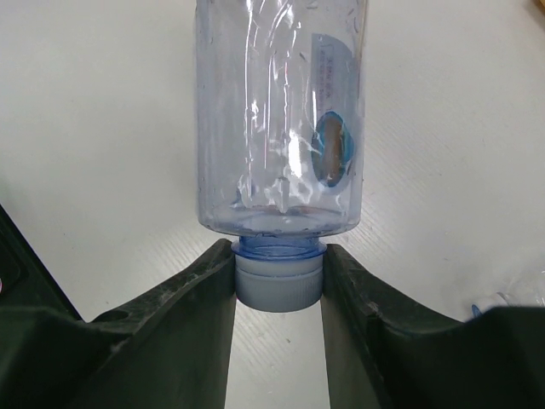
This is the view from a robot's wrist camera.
Q1. I'd like the distance from the camera to the surface at (154, 45). Roughly is fine.
A1. 415 mm

Q2. Depth to the surface at (529, 104), please. Roughly is fine.
A2. 344 mm

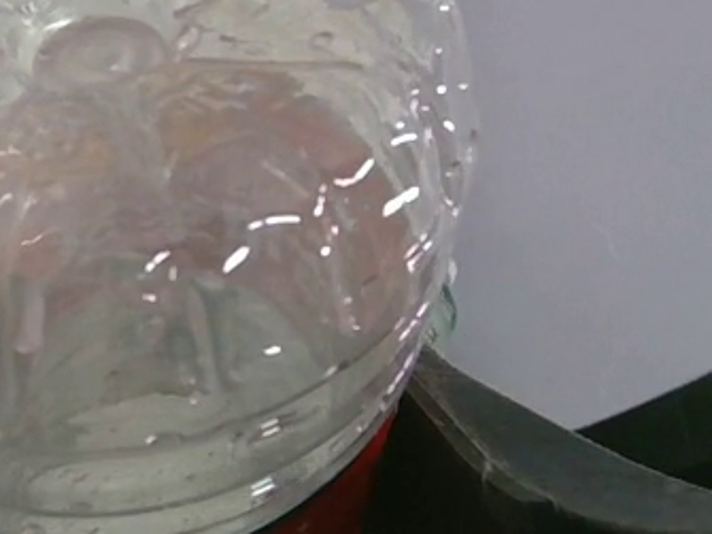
Q3. I'd like the distance from the camera to the surface at (517, 337). Roughly is fine.
A3. 777 mm

Q4. Depth to the surface at (470, 92), please. Roughly is fine.
A4. 749 mm

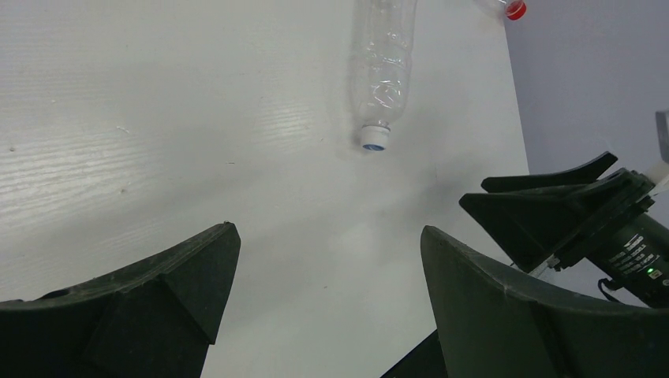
Q5. I'd like the distance from the camera to the surface at (109, 297). Roughly is fine.
A5. 71 mm

Q6. Depth to the surface at (282, 98), please. Roughly is fine.
A6. 356 mm

